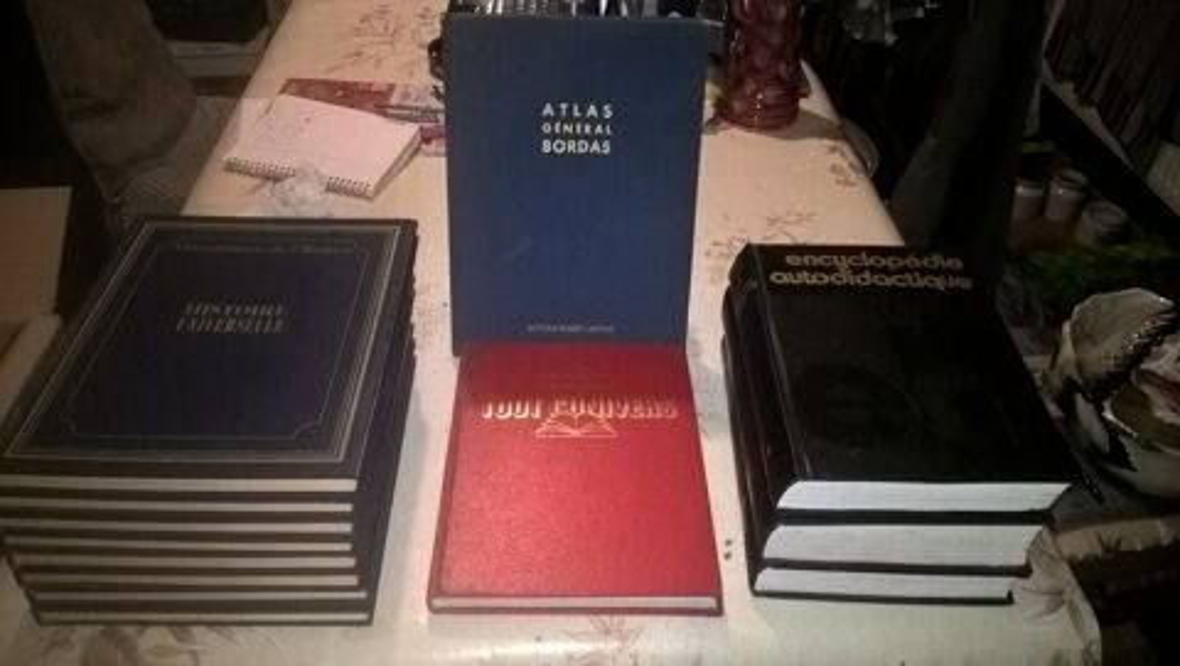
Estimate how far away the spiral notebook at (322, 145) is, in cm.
120.4
